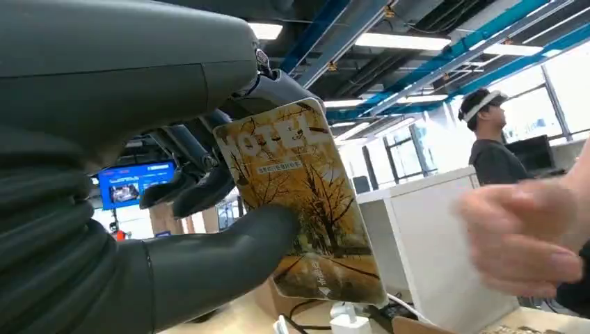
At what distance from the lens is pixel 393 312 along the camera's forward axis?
1.760 feet

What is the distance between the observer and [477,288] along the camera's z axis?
0.504 meters

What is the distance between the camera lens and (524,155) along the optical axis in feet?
7.290
